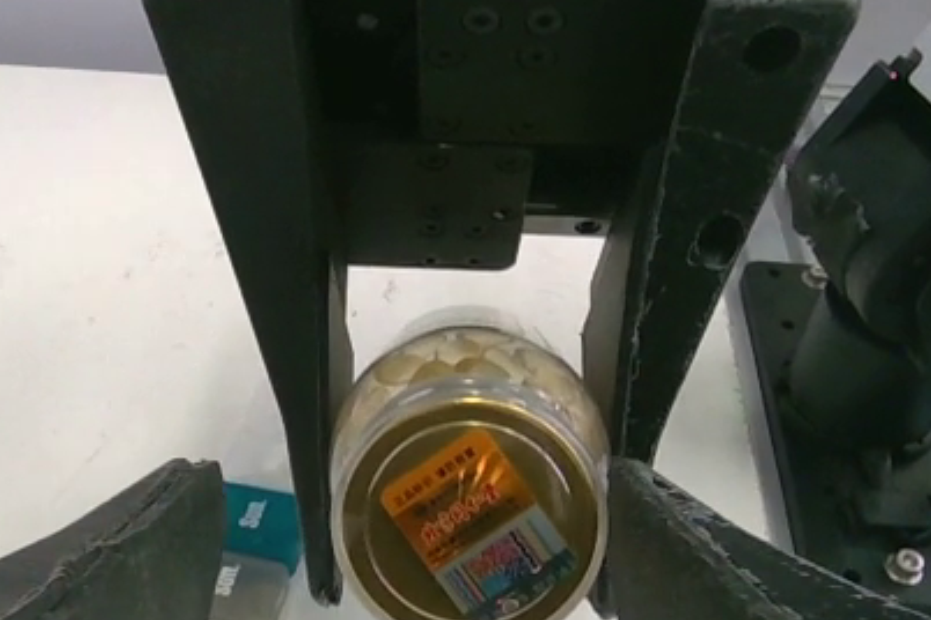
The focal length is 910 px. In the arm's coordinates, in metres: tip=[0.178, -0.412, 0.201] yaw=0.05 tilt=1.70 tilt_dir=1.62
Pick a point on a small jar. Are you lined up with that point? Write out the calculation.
Small jar: pixel (471, 443)
Going straight down, the gripper lands at: (409, 482)
Offset right in the image ≈ 0.009 m
Offset up in the image ≈ -0.008 m (measured parallel to the ground, though from here the point appears above the landing spot)
Image right, in the arm's axes = (cos(yaw), sin(yaw)) = (cos(0.05), sin(0.05)) = (0.999, 0.050)
Image up, in the arm's axes = (-sin(yaw), cos(yaw)) = (-0.050, 0.999)
Move = offset right · image right + offset up · image up = 0.009 · (0.999, 0.050) + (-0.008) · (-0.050, 0.999) = (0.009, -0.008) m
Target = tip + move = (0.178, -0.412) + (0.009, -0.008) = (0.187, -0.420) m
Distance to move = √(0.009² + (-0.008)²) = 0.012 m
Lined up (within 0.02 m)? 0.012 < 0.02, so yes
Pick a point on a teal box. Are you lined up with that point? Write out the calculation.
Teal box: pixel (260, 514)
Going straight down, the gripper lands at: (409, 482)
Offset right in the image ≈ -0.055 m
Offset up in the image ≈ 0.107 m (measured parallel to the ground, though from here the point appears below the landing spot)
Image right, in the arm's axes = (cos(yaw), sin(yaw)) = (cos(0.05), sin(0.05)) = (0.999, 0.050)
Image up, in the arm's axes = (-sin(yaw), cos(yaw)) = (-0.050, 0.999)
Move = offset right · image right + offset up · image up = -0.055 · (0.999, 0.050) + 0.107 · (-0.050, 0.999) = (-0.060, 0.104) m
Target = tip + move = (0.178, -0.412) + (-0.060, 0.104) = (0.118, -0.308) m
Distance to move = √((-0.060)² + 0.104²) = 0.120 m
Lined up (within 0.02 m)? 0.120 ≥ 0.02, so no
